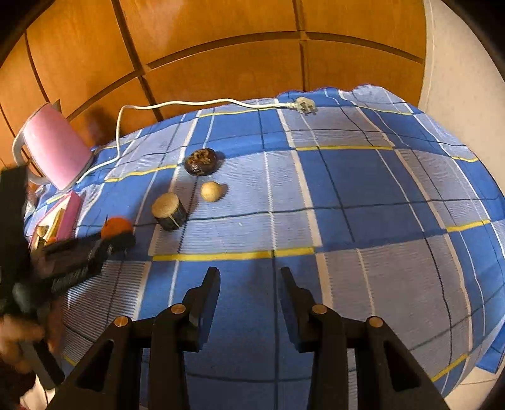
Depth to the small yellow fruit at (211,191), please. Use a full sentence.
The depth of the small yellow fruit at (211,191) is 20.9 centimetres.
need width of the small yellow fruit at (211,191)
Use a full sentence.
The small yellow fruit at (211,191) is roughly 2.5 centimetres across.
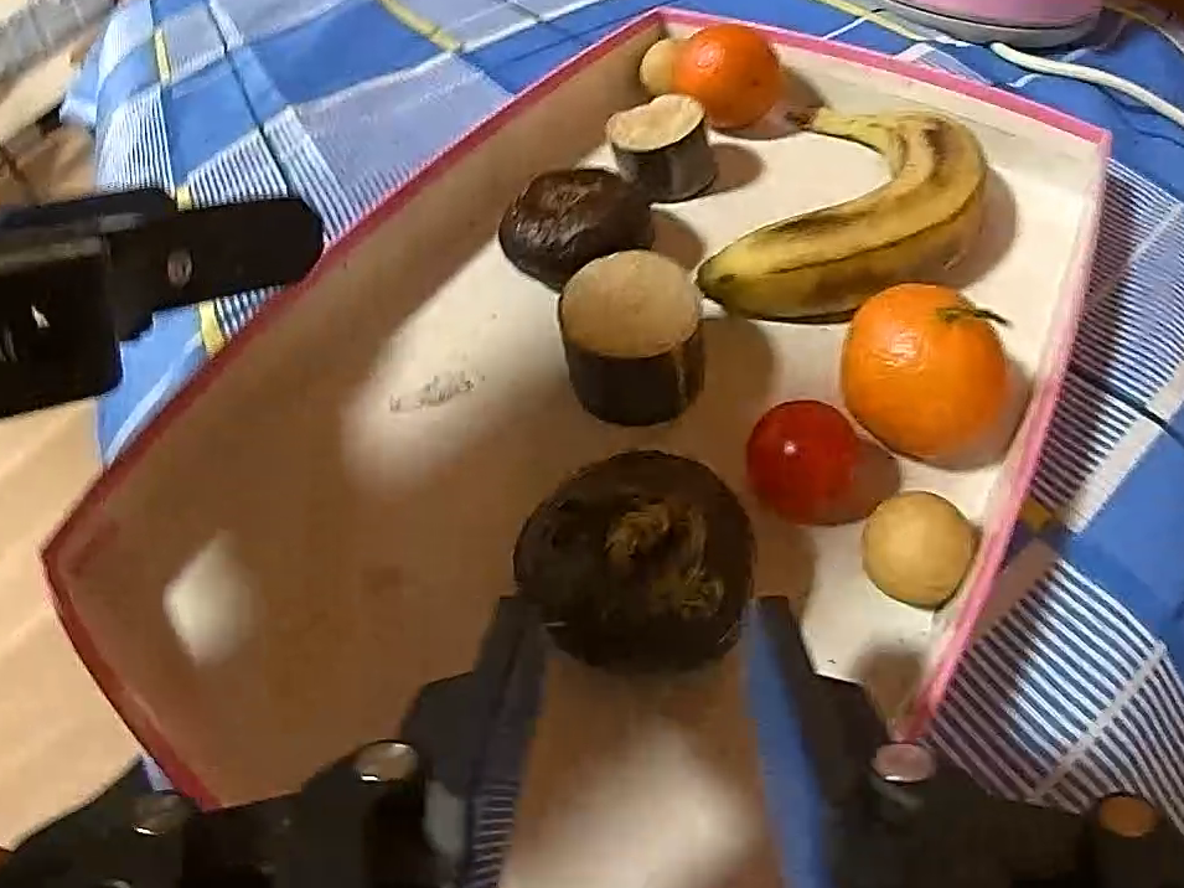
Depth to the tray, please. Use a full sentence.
The depth of the tray is 17.5 centimetres.
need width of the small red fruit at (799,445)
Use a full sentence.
The small red fruit at (799,445) is roughly 2.5 centimetres across.
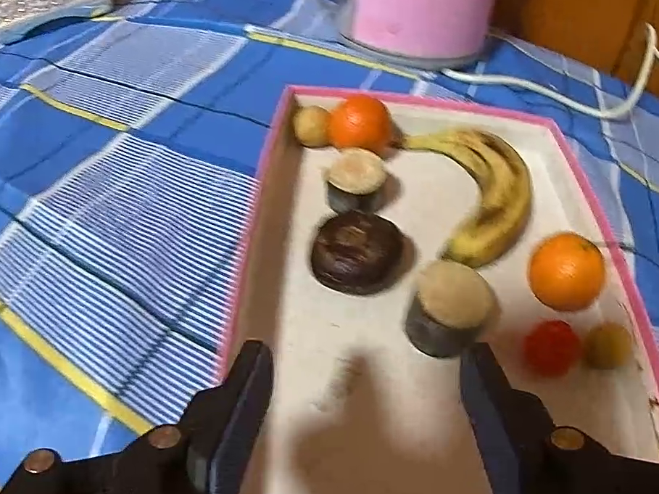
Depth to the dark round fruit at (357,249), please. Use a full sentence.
The depth of the dark round fruit at (357,249) is 19.7 centimetres.
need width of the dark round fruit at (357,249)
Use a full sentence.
The dark round fruit at (357,249) is roughly 4.0 centimetres across.
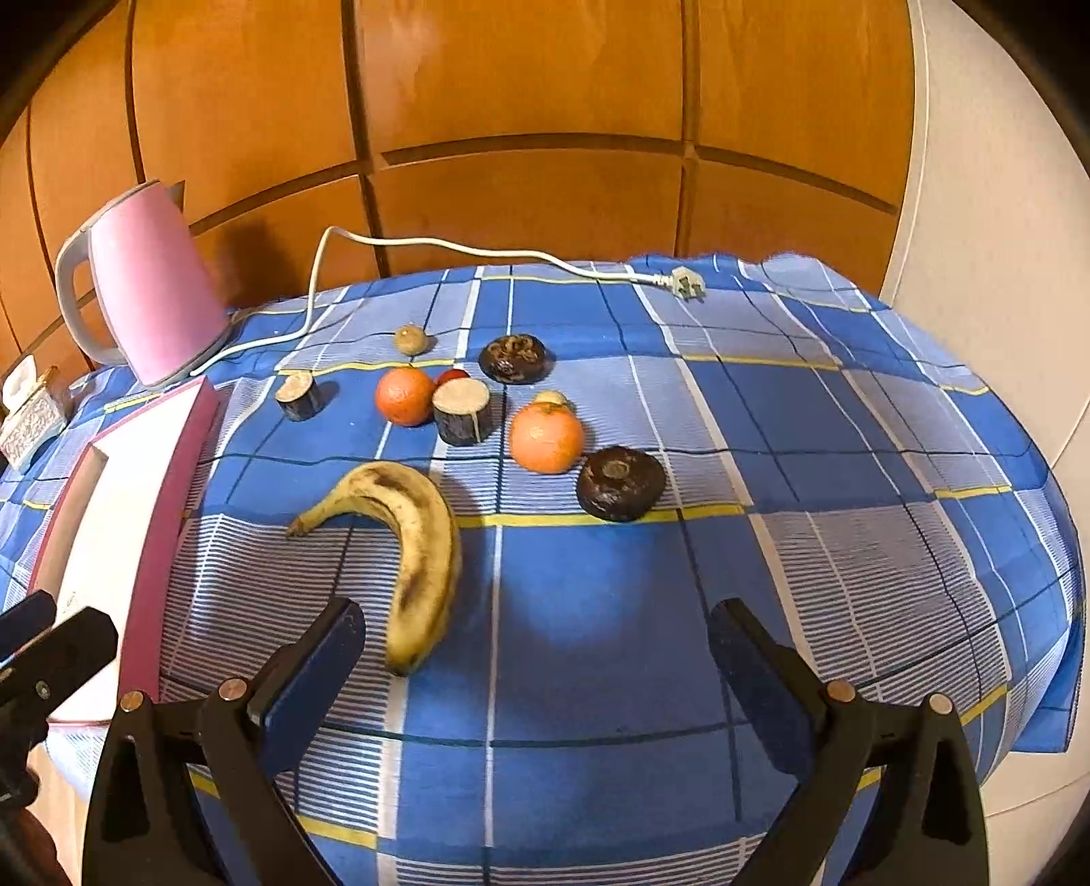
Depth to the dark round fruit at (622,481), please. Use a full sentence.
The depth of the dark round fruit at (622,481) is 19.6 centimetres.
